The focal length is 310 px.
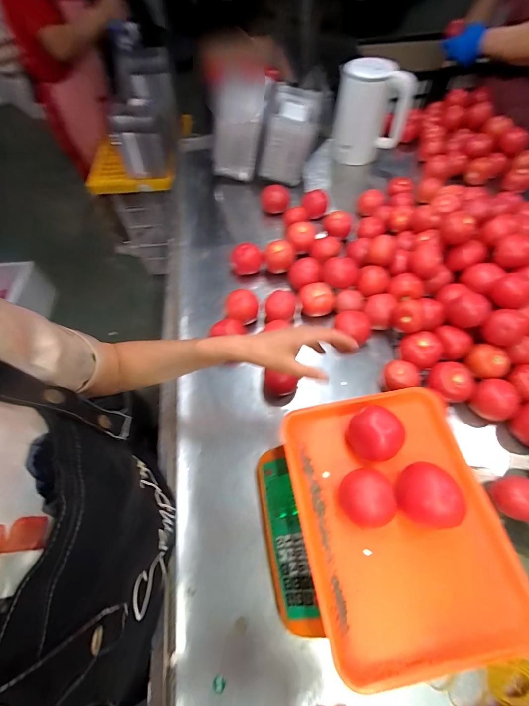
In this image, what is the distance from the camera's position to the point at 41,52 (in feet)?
4.027

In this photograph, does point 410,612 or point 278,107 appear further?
point 278,107

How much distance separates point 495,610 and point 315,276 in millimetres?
581

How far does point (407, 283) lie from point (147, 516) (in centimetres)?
62.1

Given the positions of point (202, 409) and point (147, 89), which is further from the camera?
point (147, 89)

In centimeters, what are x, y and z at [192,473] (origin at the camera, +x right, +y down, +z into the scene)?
(-12.4, 20.7, 53.0)

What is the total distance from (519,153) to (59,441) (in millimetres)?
1229

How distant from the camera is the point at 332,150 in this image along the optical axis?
0.985m

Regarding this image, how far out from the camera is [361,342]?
65.2 cm

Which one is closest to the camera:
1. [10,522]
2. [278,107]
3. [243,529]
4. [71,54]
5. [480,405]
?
[10,522]

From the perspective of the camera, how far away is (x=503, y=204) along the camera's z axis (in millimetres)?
698

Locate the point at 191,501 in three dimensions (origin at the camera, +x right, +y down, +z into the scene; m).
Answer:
(-0.123, 0.252, 0.523)

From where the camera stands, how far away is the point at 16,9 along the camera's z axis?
1140mm

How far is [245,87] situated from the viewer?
1636mm

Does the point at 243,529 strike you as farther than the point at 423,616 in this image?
Yes

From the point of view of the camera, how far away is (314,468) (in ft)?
1.379

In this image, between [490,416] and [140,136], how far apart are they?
144.3 centimetres

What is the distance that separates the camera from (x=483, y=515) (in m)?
0.378

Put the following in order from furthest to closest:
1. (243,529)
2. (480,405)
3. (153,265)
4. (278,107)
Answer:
(153,265), (278,107), (480,405), (243,529)

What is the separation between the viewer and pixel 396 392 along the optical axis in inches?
18.19

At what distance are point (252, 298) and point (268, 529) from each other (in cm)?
42.7

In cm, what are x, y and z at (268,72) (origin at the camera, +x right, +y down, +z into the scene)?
(1.9, -123.1, 135.4)

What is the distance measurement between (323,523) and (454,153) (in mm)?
1052
